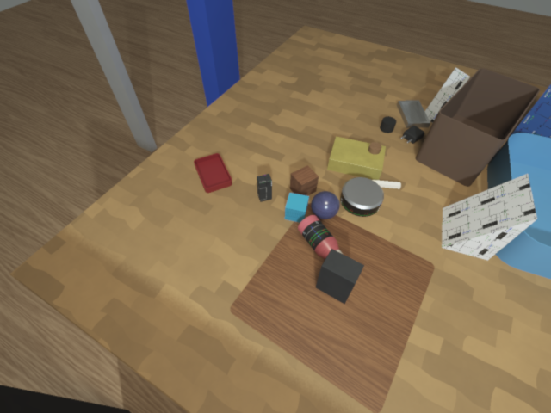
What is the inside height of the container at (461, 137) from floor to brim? Approximately 13.0 centimetres.
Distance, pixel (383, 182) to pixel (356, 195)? Approximately 9.7 centimetres.
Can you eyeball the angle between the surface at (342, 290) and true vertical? Approximately 0°.
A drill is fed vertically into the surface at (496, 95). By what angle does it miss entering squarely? Approximately 90°.
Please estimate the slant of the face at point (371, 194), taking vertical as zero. Approximately 90°.
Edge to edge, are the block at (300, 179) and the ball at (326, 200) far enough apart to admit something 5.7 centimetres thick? No.
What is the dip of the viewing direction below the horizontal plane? Approximately 53°.
